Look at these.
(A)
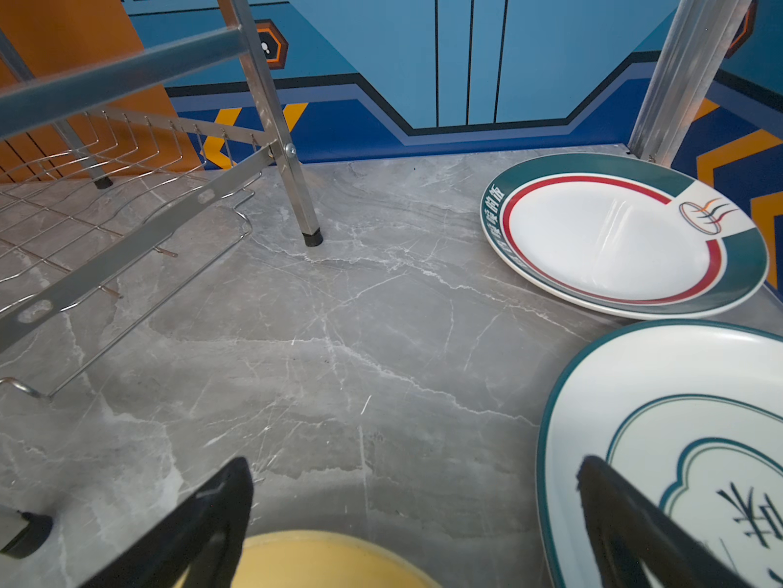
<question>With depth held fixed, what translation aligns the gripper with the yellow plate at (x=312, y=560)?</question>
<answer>39 mm left; 62 mm down</answer>
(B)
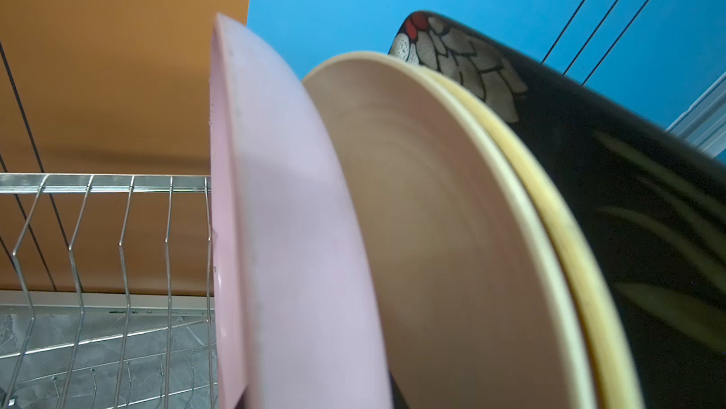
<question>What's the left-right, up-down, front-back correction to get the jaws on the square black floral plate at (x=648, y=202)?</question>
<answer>87 mm right; 48 mm up; 7 mm forward</answer>
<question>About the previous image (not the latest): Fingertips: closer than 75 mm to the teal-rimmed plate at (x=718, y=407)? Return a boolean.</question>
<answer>false</answer>
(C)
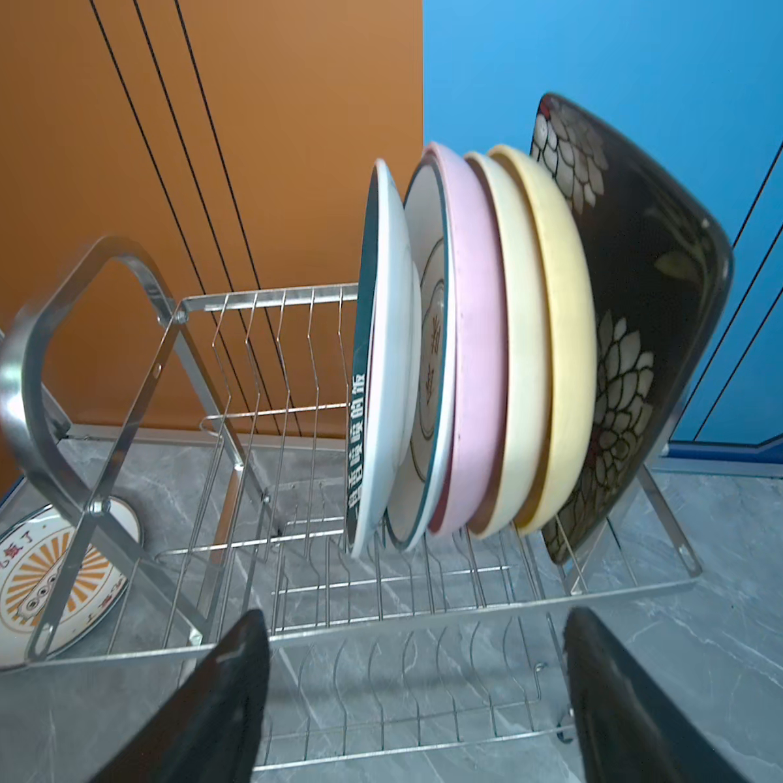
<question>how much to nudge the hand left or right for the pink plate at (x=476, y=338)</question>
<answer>24 mm right</answer>
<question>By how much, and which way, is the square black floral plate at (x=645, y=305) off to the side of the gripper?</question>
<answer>104 mm right</answer>
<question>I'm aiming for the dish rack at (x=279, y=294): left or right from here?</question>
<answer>left</answer>
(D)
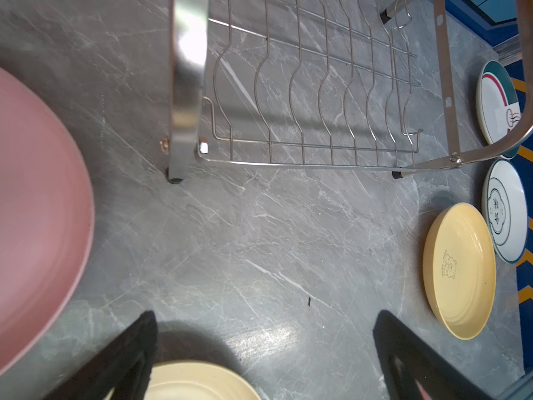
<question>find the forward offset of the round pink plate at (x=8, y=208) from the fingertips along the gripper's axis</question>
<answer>around 73 mm</answer>
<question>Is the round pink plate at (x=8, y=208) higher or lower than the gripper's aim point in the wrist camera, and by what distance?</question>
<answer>13 mm up</answer>
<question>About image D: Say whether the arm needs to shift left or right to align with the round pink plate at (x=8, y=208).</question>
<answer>left</answer>
